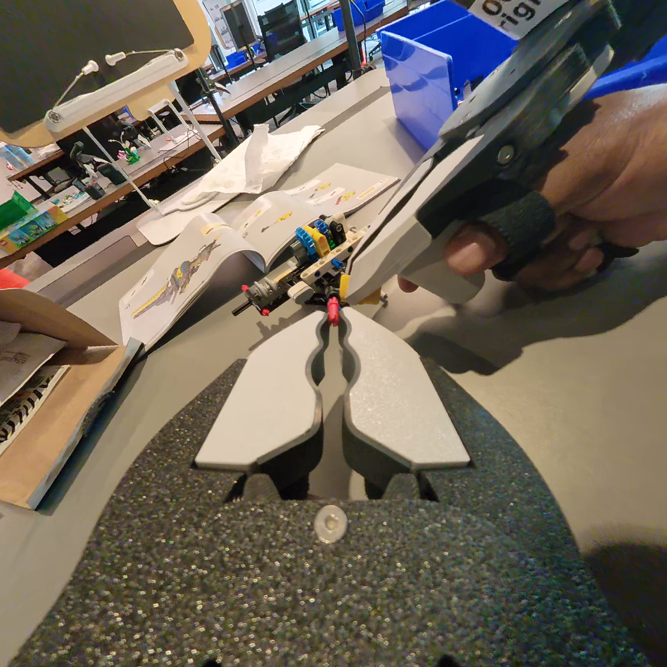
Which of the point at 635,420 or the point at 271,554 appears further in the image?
the point at 635,420

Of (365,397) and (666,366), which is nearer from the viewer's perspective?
(365,397)

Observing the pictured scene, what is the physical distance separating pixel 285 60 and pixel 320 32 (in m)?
4.620

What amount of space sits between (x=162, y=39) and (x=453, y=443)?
62.4 centimetres

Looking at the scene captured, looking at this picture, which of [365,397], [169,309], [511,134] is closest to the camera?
[365,397]

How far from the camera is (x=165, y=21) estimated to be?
1.308 feet

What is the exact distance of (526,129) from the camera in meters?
0.101

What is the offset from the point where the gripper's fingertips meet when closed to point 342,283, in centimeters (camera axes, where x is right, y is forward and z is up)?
(0.6, 1.6, 1.9)

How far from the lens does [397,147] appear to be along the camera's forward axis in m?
0.384

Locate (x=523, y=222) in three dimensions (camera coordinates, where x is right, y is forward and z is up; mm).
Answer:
(78, 116, 46)

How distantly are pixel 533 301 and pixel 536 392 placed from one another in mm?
66

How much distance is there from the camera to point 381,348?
100 millimetres

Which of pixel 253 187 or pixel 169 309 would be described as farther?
pixel 253 187

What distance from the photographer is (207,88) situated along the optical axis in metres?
1.317

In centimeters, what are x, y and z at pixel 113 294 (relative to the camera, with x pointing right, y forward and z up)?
(-29.1, 37.1, 5.2)

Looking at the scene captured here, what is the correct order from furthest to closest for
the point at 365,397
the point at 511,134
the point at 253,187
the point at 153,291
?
the point at 253,187 → the point at 153,291 → the point at 511,134 → the point at 365,397

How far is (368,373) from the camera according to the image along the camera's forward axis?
88 millimetres

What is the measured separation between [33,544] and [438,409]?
0.276 m

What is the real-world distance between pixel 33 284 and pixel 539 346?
716 mm

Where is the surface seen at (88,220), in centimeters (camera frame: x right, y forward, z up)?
(-131.5, 150.4, 60.8)

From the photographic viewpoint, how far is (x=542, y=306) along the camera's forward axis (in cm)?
17.8

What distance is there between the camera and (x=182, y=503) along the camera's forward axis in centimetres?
5.6

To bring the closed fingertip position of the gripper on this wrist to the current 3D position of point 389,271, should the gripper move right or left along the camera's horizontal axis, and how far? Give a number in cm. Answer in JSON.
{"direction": "right", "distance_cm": 2.8}

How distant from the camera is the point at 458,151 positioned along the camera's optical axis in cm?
12.4

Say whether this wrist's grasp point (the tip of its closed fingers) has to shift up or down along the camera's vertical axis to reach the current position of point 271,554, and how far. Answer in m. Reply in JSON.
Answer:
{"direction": "down", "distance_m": 0.046}

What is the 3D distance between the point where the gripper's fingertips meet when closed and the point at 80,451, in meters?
0.236

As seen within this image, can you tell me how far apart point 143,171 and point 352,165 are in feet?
4.813
